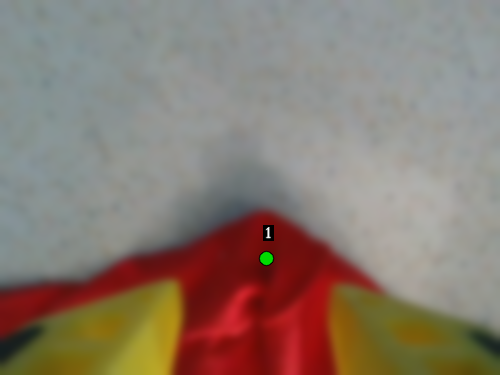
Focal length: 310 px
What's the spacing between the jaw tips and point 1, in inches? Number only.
1.7
